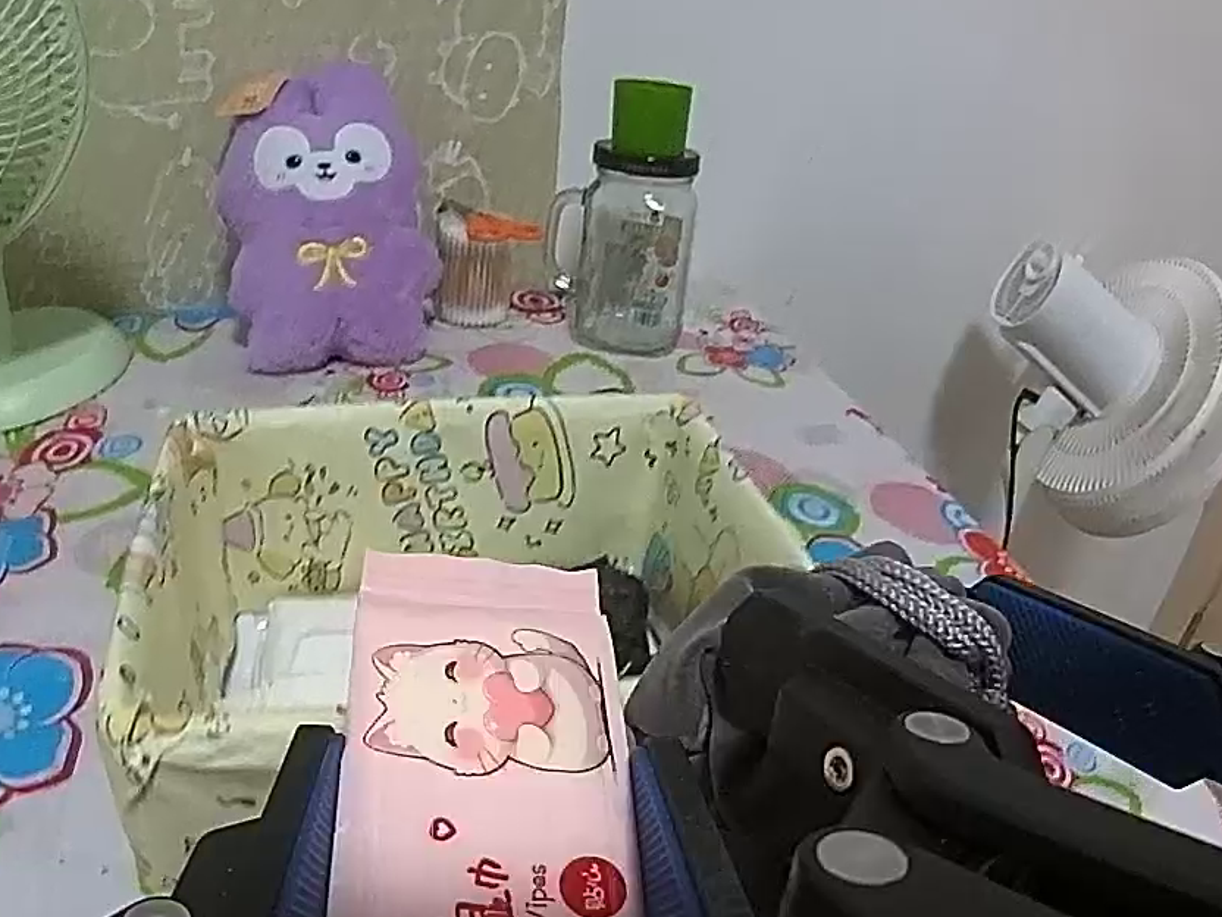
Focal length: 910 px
(1) To keep the purple plush toy in view, which half of the photo should you cover, the left or right?
Solution: Right.
(2) After a quarter turn to the right, which edge would the purple plush toy be closer to, the bottom or top?
Solution: Top.
